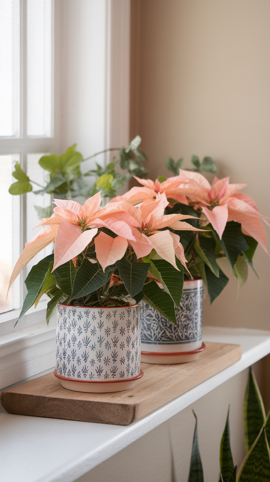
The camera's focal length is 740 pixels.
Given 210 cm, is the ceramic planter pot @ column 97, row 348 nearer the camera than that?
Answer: yes
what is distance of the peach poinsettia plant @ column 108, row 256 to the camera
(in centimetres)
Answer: 110.2 cm
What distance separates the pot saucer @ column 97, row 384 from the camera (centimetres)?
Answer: 116.9 cm
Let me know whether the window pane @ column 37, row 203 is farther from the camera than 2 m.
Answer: no
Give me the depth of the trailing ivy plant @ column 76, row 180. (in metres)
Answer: 1.586 m
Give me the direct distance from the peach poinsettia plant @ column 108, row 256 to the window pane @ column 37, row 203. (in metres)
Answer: 0.478 m
